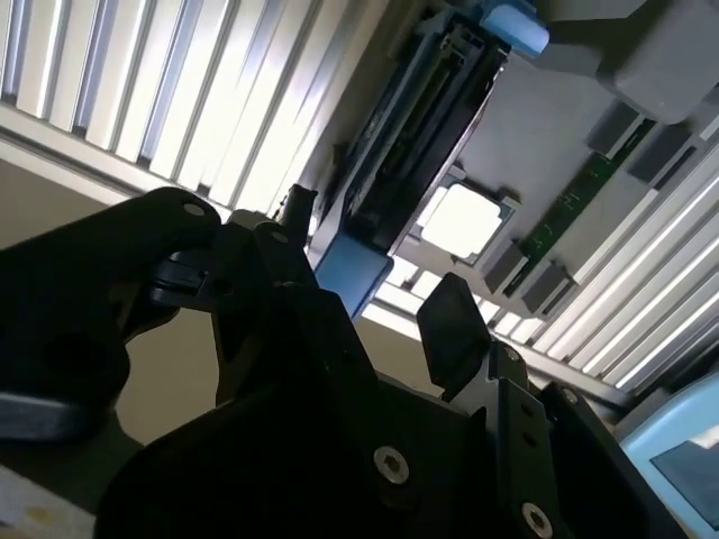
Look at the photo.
[request] I'd like the distance from the camera to the point at [314, 131]. In cm, please.
[reply] Roughly 28.2 cm from the viewpoint.
[request] Which is at less depth: the point at [540, 502] or the point at [538, 370]?
[reply] The nearer one is the point at [540, 502].
[request] How far away from the viewer does the point at [473, 373] sit in cm?
[reply] 12.1 cm from the camera.
[request] The point at [561, 58] and the point at [543, 478]: which is further from the camera?
[reply] The point at [561, 58] sits farther back.
[request] Judging from the image, how far is the point at [473, 373] from the point at [324, 161] in cm?
[reply] It's about 18.9 cm.
[request] Tell me the distance from the camera to the point at [324, 161]. In cm, please.
[reply] The depth is 27.6 cm.
[request] What is the true 3D distance from the point at [561, 58] to the point at [314, 131] in cm?
[reply] Close to 15.1 cm.
[request] Estimate the true distance between the point at [540, 502] and the point at [538, 370]. In cm, please.
[reply] Around 34.3 cm.
